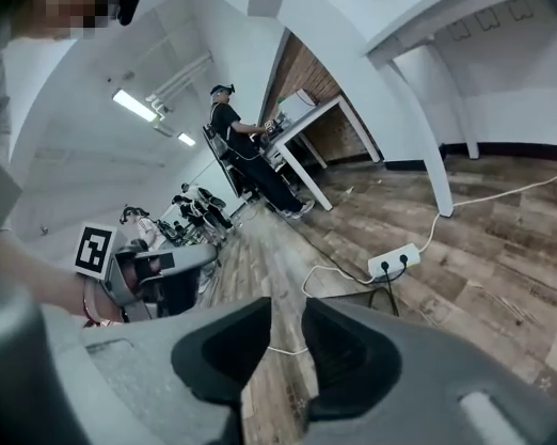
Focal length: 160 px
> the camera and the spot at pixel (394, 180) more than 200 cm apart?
Nope.
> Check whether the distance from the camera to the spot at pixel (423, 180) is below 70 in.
Yep.
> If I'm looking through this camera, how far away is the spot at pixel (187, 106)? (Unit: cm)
326.0 cm, roughly.
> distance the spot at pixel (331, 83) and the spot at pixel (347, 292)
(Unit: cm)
Just about 166.6 cm.
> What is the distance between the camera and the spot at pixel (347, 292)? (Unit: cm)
Its depth is about 68.7 cm.
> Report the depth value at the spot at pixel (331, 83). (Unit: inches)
The camera is 44.2 in from the spot at pixel (331, 83).
